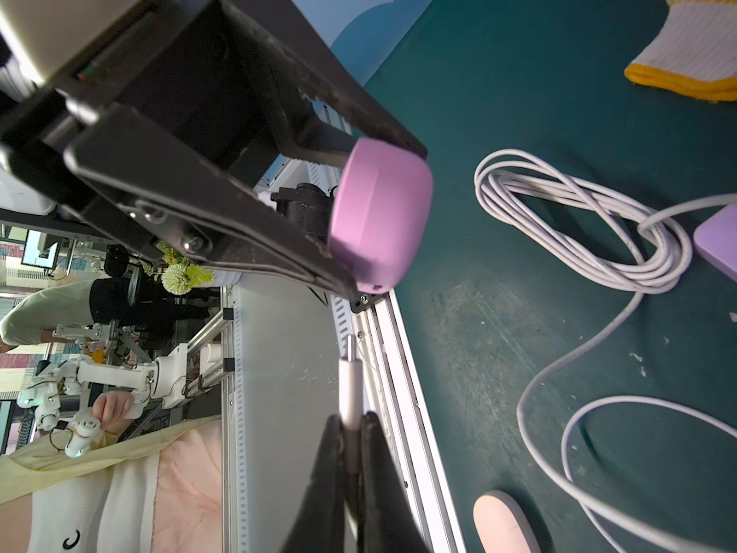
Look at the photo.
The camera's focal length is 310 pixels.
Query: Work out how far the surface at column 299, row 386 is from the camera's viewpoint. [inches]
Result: roughly 21.6 inches
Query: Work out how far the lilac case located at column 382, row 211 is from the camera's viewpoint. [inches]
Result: roughly 2.9 inches
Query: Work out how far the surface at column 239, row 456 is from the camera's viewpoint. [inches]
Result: roughly 25.9 inches
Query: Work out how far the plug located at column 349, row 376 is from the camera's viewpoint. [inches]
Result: roughly 3.5 inches
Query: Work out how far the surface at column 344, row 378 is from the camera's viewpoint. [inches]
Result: roughly 3.5 inches
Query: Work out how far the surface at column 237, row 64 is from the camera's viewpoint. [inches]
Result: roughly 4.0 inches
